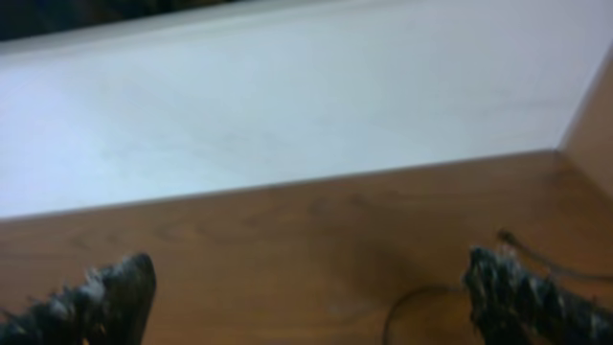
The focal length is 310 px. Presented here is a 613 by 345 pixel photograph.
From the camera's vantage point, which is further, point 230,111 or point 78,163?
point 78,163

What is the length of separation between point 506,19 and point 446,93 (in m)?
0.147

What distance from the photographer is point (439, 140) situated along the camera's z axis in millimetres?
671

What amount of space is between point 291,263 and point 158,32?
458mm

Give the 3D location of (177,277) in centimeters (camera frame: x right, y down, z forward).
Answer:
(-23.5, 19.9, 57.8)

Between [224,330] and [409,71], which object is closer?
[224,330]

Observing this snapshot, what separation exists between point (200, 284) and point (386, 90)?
19.61 inches

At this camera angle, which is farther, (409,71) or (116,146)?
(116,146)

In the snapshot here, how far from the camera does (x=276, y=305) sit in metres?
0.511

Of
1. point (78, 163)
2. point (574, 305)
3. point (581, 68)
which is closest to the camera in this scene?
point (574, 305)

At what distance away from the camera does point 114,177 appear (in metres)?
0.705

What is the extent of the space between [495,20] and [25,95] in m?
0.850

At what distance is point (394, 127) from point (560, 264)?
0.361m

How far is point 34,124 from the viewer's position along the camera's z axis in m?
0.611

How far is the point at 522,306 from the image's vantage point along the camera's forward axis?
0.235ft

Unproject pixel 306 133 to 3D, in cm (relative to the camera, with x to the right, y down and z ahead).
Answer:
(0.7, -7.8, 64.7)

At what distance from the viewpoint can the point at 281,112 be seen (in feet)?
2.014

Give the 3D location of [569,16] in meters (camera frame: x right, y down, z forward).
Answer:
(0.446, -0.259, 0.518)

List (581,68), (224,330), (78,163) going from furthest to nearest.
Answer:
1. (78,163)
2. (581,68)
3. (224,330)

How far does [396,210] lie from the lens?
2.047 ft

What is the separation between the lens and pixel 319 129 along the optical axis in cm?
64.3

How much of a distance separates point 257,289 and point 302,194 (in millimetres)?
237

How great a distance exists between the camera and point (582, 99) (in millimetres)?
617
